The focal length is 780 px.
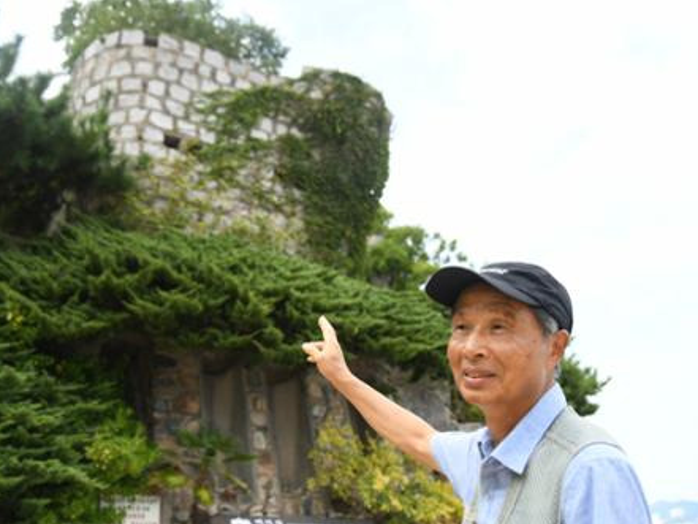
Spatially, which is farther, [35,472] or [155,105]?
[155,105]

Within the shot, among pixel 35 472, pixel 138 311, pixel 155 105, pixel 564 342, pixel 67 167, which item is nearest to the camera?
pixel 564 342

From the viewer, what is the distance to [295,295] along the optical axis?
27.5ft

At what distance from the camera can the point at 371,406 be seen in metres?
2.51

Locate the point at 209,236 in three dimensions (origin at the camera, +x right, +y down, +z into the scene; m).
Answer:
(-1.80, -0.33, 10.01)

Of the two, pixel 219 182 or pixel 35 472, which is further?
pixel 219 182

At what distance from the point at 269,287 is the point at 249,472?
2.09 m

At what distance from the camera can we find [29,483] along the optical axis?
246 inches

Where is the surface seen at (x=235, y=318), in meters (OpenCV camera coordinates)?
(-1.17, 0.59, 7.94)

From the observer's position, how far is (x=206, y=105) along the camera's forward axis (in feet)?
37.9

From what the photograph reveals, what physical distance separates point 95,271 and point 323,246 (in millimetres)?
4120

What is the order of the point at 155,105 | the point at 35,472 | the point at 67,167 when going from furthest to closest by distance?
the point at 155,105 > the point at 67,167 > the point at 35,472

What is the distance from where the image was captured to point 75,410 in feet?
23.1

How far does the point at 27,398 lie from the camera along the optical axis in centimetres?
687

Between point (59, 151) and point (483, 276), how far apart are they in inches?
308

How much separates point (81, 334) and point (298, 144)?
5257 mm

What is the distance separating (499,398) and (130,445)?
19.7 feet

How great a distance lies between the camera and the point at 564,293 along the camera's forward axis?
5.95 feet

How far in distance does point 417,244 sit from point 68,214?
6712 millimetres

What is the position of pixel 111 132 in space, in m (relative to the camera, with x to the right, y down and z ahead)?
(-3.34, -1.82, 10.88)

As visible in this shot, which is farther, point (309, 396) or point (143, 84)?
point (143, 84)

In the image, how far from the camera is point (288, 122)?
39.5 ft

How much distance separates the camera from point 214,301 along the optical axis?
7818 millimetres
